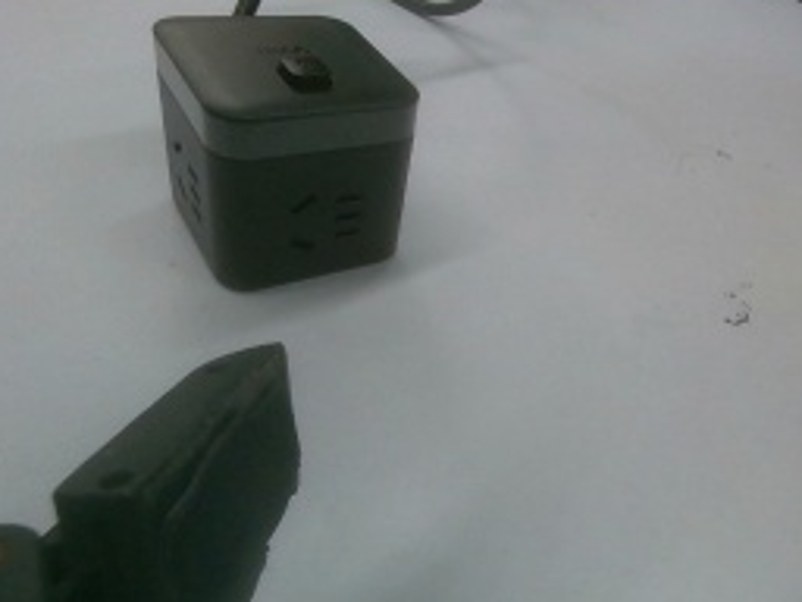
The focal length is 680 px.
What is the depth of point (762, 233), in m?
0.295
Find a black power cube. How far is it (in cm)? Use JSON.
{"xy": [289, 101], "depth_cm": 17.2}
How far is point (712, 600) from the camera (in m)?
0.166
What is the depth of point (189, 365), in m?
0.179
